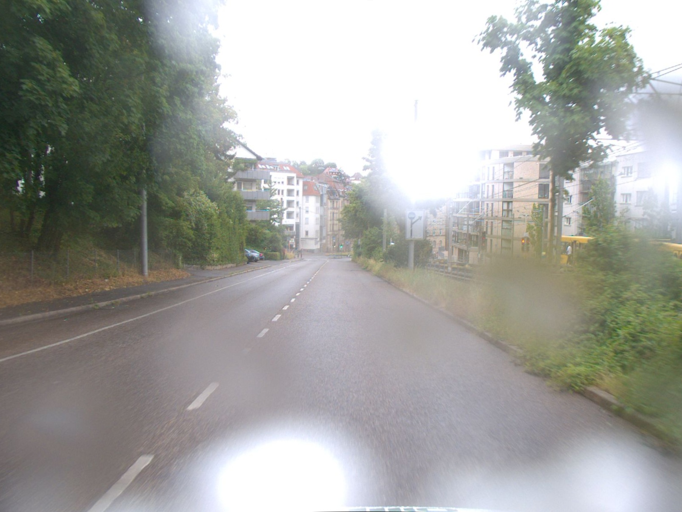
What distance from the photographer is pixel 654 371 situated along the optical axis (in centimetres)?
735

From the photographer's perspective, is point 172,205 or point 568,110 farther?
point 172,205

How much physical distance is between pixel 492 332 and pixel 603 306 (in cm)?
347

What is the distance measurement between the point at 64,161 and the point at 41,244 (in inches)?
124

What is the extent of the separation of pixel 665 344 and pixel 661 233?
9.62 ft

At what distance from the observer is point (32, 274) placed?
21.1 meters

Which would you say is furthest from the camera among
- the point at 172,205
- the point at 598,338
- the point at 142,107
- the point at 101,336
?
the point at 172,205

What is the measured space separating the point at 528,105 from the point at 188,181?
23.1 m

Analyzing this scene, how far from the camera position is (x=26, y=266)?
21.5m

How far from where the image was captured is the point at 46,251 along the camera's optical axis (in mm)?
23868

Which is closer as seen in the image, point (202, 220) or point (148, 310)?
point (148, 310)

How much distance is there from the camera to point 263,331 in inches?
525

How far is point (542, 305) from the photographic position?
40.7ft

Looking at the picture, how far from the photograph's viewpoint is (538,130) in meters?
12.4

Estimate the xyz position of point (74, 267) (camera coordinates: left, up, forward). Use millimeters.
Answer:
(9375, -393, 24652)

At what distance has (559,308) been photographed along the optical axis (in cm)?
1058

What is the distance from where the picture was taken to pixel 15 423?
6.23 metres

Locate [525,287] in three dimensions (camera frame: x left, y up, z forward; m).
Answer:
(-3.81, -0.62, 14.06)

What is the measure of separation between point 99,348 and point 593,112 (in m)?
9.08

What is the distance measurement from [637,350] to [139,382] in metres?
5.85

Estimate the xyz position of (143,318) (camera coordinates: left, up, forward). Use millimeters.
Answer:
(4578, -1371, 16171)

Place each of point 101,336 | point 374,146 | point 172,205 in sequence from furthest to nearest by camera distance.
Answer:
point 374,146, point 172,205, point 101,336

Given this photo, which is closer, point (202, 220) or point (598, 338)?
point (598, 338)
